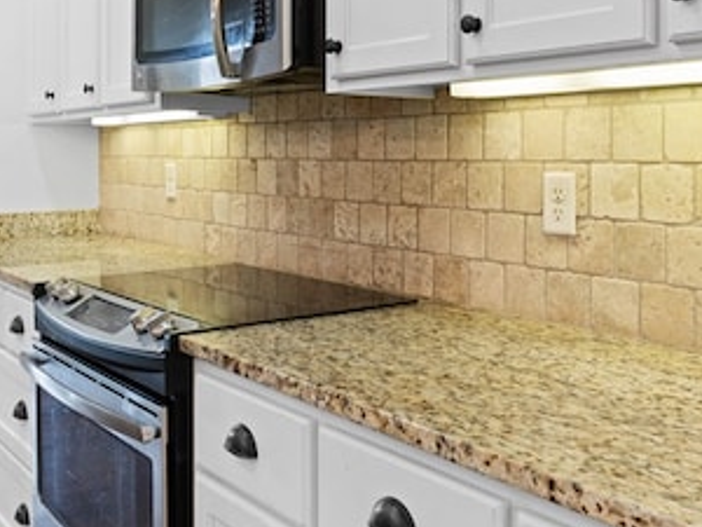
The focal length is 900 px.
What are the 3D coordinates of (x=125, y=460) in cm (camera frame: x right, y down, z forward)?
(-45, 38, 179)

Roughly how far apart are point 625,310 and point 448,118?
0.57m

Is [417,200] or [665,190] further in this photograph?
[417,200]

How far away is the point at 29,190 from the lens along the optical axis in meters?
3.37

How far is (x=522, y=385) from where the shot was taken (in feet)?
4.33

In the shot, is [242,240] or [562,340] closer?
[562,340]

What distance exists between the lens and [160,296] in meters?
2.02

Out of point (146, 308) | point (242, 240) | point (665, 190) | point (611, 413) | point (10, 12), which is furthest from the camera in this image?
point (10, 12)

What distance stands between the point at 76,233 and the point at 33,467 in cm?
134

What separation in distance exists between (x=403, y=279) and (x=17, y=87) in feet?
6.48

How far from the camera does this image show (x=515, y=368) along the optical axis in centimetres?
141

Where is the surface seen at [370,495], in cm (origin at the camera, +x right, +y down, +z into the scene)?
(3, 31, 123)

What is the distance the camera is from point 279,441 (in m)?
1.40

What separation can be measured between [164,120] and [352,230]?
102cm

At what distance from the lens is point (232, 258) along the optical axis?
2690mm

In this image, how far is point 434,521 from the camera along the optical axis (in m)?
1.13

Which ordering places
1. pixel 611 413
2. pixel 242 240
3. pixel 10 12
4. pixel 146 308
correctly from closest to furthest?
1. pixel 611 413
2. pixel 146 308
3. pixel 242 240
4. pixel 10 12

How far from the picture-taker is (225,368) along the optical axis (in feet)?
4.96

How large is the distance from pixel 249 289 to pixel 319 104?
518 mm

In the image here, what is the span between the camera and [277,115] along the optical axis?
2.46 m

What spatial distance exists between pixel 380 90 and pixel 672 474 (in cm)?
92

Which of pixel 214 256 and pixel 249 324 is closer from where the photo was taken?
pixel 249 324

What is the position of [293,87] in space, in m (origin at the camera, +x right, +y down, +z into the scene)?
(-0.14, -0.44, 2.20)
